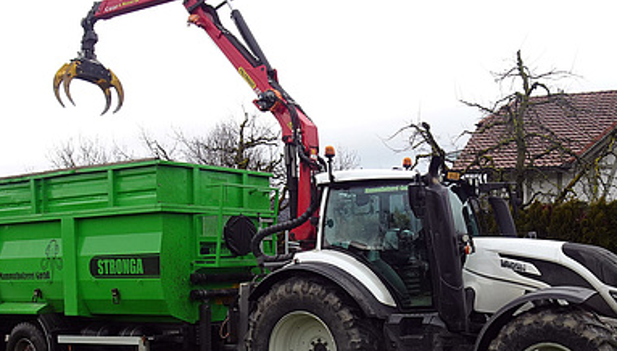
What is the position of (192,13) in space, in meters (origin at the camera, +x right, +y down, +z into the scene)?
(-1.50, -2.11, 10.45)

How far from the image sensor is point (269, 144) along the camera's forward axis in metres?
22.5

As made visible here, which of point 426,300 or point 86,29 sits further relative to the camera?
point 86,29

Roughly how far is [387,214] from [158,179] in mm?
2864

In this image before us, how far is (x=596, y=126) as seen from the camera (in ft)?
70.2

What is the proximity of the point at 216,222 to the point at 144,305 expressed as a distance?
126 centimetres

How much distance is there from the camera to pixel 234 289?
30.4 ft

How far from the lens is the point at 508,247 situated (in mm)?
7012

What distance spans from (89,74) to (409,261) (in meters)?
5.96

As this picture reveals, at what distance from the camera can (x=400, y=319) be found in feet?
23.3

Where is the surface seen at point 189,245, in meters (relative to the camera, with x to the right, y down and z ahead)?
(-1.36, 0.81, 9.08)

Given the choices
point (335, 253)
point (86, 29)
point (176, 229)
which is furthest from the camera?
point (86, 29)

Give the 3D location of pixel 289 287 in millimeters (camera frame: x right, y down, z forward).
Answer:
(-187, 1101, 7647)

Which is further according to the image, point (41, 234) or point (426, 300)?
point (41, 234)

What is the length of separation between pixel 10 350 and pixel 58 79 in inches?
145

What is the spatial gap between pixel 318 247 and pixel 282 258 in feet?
1.79

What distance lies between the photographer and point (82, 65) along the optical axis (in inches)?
438

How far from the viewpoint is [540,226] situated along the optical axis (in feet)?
35.9

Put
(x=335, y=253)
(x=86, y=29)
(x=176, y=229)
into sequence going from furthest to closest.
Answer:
1. (x=86, y=29)
2. (x=176, y=229)
3. (x=335, y=253)

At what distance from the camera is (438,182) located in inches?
280

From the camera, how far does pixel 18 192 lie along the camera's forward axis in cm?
1050

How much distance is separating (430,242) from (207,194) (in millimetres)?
3469

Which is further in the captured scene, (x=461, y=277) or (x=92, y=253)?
(x=92, y=253)
